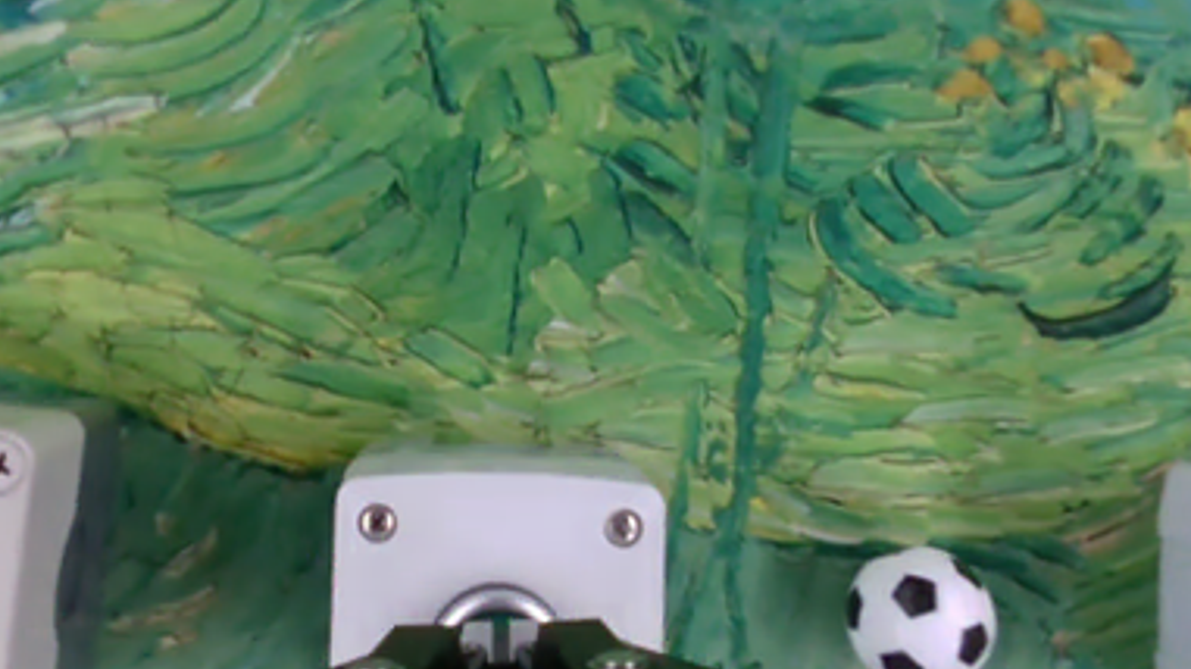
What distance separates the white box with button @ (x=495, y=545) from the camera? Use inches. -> The depth of the white box with button @ (x=495, y=545) is 11.6 inches.
